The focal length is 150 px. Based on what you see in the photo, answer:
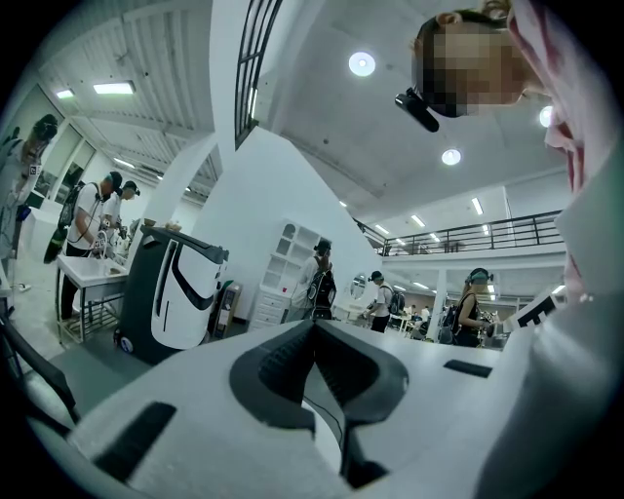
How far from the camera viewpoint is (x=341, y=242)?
2.891 meters

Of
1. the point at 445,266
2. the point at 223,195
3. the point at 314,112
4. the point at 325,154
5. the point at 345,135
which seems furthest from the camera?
the point at 325,154

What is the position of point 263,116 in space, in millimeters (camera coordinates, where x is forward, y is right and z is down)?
(3250, -1366, -3771)

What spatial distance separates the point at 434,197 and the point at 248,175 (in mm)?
6689

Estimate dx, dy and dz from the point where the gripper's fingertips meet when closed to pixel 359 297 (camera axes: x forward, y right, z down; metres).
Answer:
(2.868, 1.020, 1.026)

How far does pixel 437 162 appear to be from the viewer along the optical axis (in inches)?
146.29

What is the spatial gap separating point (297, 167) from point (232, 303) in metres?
2.598

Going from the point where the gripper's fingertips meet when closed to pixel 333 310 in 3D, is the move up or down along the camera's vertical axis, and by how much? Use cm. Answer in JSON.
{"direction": "down", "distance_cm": 117.7}

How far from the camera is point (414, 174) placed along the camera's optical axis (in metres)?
4.688

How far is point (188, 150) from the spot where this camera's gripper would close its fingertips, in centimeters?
209.2

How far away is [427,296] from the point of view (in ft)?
18.944

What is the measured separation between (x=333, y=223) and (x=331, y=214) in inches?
7.26

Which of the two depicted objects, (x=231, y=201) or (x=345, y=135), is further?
(x=345, y=135)

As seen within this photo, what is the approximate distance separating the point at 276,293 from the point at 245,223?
1.208 meters

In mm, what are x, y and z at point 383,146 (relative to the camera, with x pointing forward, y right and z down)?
(4197, 2508, -3520)

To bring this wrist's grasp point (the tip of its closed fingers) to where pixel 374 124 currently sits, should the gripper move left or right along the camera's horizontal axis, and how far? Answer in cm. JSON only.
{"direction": "right", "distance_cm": 198.0}

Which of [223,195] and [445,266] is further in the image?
[445,266]

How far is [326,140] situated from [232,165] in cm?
401.7

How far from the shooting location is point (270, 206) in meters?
2.374

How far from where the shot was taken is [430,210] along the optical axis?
5.295 m

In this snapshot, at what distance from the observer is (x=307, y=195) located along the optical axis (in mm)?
2679

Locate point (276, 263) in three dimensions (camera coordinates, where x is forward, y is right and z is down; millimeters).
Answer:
(2192, -534, 244)

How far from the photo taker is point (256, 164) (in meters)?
2.353

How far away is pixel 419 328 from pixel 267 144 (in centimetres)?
629.7

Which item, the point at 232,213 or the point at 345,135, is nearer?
the point at 232,213

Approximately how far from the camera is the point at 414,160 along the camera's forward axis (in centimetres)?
414.0

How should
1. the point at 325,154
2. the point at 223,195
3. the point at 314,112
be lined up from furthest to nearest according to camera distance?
the point at 325,154 → the point at 314,112 → the point at 223,195
